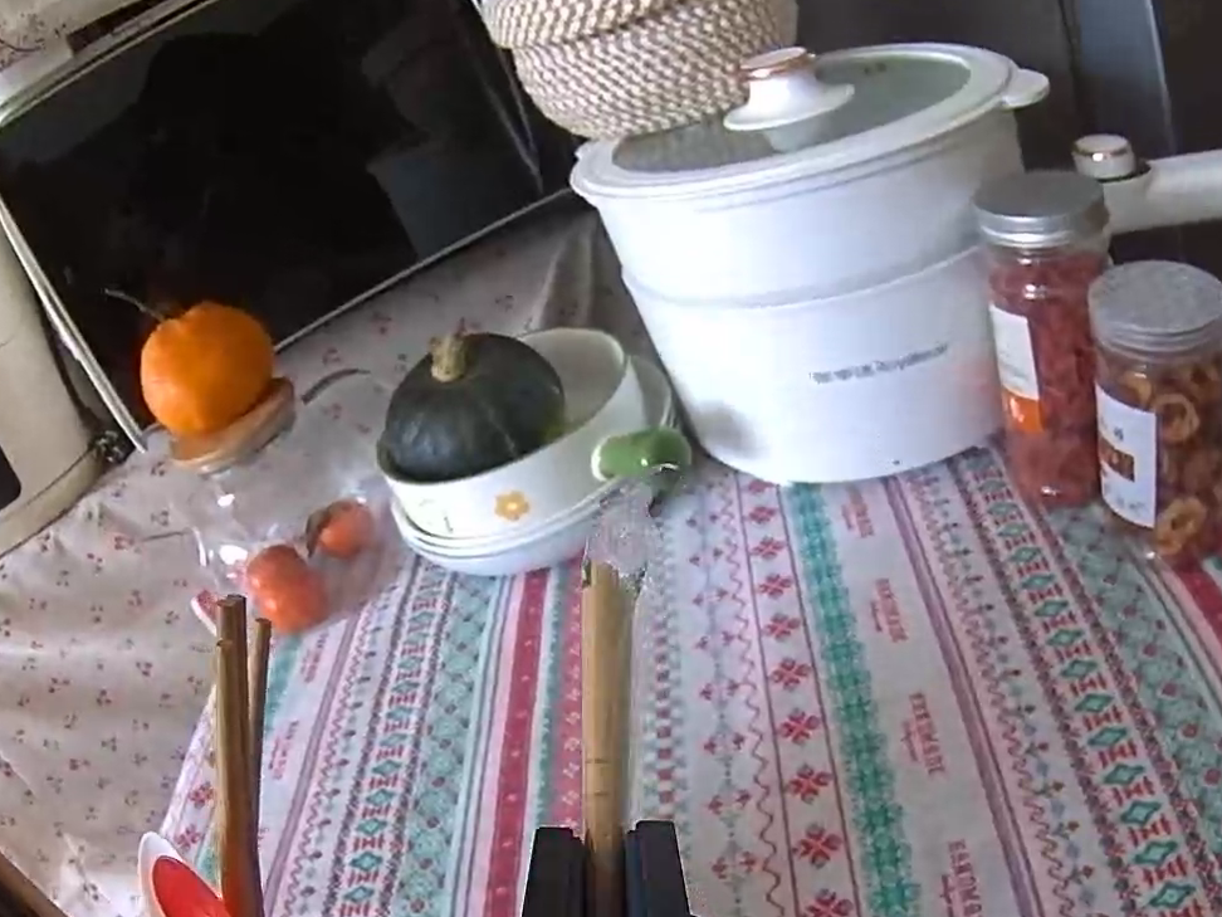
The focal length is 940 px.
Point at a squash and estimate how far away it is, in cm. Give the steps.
Position in the image: (484, 401)
Edges: (387, 417), (563, 392)
Apparent span = sqrt((563 - 387)**2 + (417 - 392)**2) = 178 px
True span ~ 9.7 cm
Distance = focal length * true span / apparent span = 940 * 9.7 / 178 = 51.2 cm
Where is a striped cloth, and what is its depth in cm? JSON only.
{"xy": [1036, 805], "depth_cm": 30.2}
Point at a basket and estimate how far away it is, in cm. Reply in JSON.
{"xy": [631, 27], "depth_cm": 40.1}
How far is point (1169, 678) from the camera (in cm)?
31.4
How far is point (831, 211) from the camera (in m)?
0.36
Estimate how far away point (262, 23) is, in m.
0.49
